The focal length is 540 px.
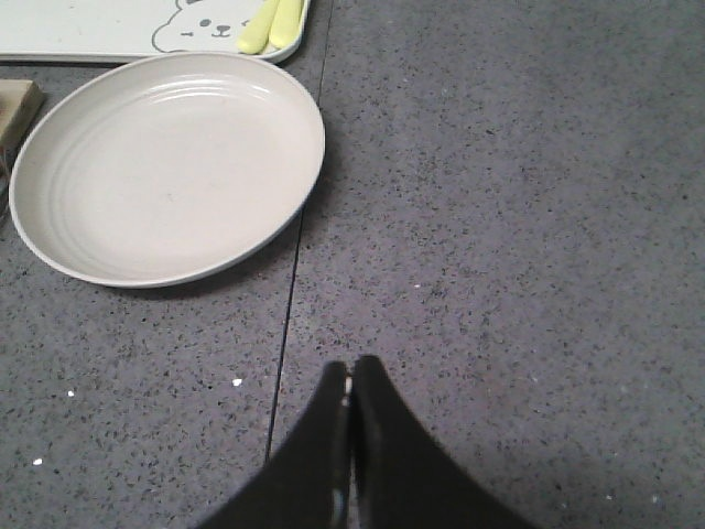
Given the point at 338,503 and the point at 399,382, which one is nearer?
the point at 338,503

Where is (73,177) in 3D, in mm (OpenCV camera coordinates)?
(-189, -50, 364)

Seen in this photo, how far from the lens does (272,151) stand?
36.5 cm

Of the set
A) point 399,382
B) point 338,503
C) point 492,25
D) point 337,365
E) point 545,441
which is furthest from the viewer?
point 492,25

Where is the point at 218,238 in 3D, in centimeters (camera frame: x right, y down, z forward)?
(-8.3, -0.9, 32.7)

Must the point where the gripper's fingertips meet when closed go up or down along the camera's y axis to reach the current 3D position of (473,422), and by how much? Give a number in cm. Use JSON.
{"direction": "down", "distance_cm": 4.8}

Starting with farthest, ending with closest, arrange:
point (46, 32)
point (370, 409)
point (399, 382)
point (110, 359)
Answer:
point (46, 32), point (110, 359), point (399, 382), point (370, 409)

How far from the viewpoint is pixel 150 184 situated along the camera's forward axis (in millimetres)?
359

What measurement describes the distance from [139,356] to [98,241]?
0.282 ft

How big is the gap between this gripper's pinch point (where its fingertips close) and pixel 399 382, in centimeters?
15.7

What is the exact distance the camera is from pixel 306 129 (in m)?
0.354

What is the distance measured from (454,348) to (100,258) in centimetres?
21.1

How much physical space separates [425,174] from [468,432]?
16.4cm

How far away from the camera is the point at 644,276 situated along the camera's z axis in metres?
0.291

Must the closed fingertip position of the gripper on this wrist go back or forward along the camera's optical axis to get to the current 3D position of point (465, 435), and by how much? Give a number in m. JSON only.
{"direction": "forward", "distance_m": 0.135}

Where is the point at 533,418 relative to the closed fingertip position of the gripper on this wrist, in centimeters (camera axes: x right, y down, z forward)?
(8.2, 4.5, 13.7)

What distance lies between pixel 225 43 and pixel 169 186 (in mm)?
157

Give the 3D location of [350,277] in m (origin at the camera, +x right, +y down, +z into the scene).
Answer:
(-0.003, 0.014, 0.307)

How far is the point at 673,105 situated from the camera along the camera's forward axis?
36.3 centimetres

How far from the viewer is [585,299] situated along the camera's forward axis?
0.940 feet

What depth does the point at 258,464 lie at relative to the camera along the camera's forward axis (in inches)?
9.96

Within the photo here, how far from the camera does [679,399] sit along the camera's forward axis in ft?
0.831

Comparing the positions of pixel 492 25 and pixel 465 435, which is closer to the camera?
pixel 465 435

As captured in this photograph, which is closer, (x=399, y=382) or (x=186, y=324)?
(x=399, y=382)

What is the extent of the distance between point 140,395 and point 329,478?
235 millimetres

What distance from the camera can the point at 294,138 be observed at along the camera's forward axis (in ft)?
1.184

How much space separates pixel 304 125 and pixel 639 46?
0.255 meters
